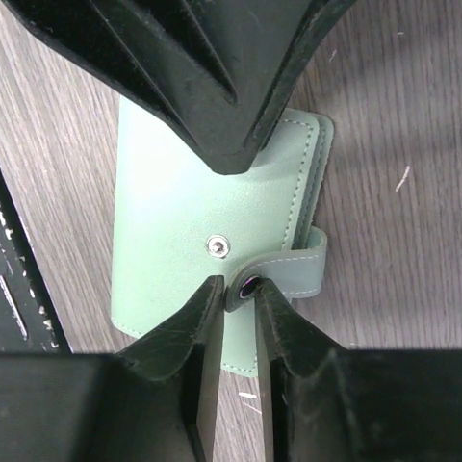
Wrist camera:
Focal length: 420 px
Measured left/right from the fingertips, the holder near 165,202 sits 2.7 cm to the left.
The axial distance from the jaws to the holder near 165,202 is 2.7 cm.
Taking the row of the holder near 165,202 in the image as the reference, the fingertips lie below it.
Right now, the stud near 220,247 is 1.5 cm from the gripper tips.
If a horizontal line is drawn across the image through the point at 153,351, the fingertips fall above it.
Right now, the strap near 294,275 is 2.1 cm from the gripper tips.
